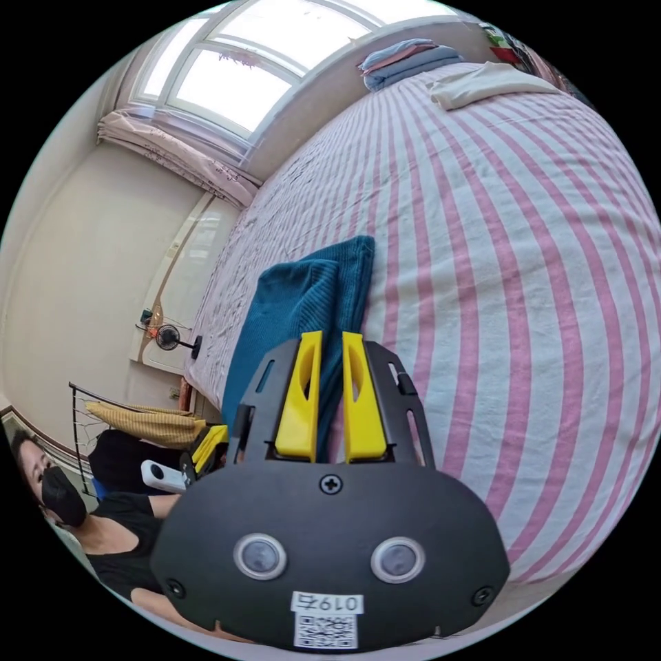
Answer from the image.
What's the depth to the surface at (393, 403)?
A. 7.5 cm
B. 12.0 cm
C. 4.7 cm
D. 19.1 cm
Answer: A. 7.5 cm
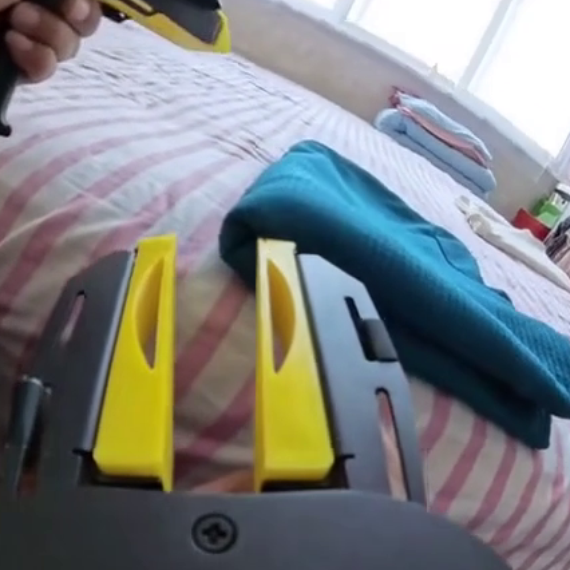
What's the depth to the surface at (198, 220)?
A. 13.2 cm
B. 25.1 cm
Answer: B. 25.1 cm
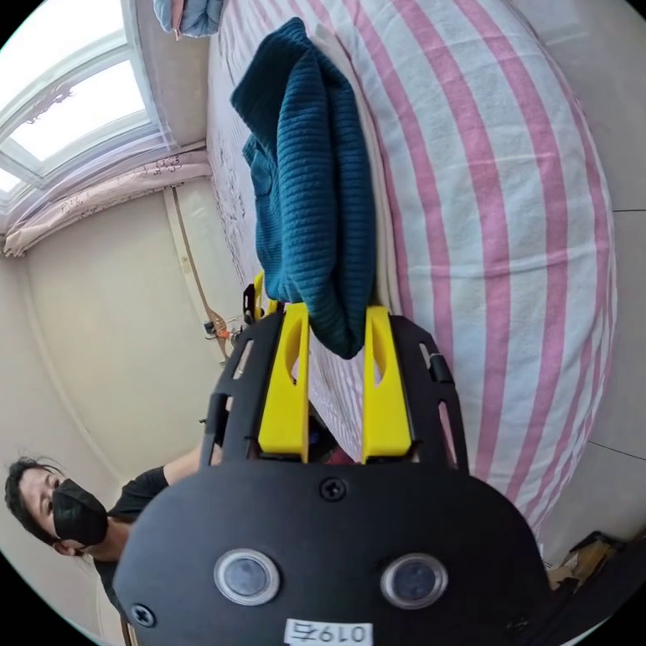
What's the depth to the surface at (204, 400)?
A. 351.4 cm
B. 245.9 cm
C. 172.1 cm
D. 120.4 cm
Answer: B. 245.9 cm
